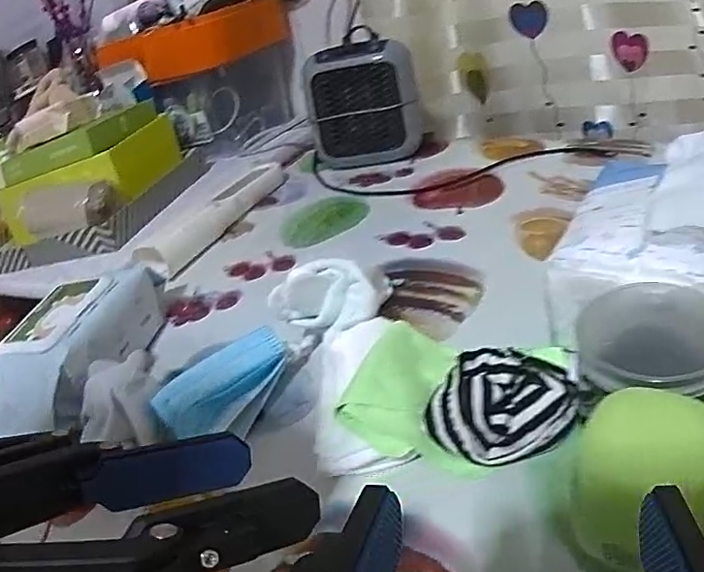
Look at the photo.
spatial distance pixel (688, 21) to pixel (117, 208) (cm): 70.8
pixel (385, 425) z distance from camera (cm): 27.4
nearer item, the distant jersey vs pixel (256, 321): Not in view
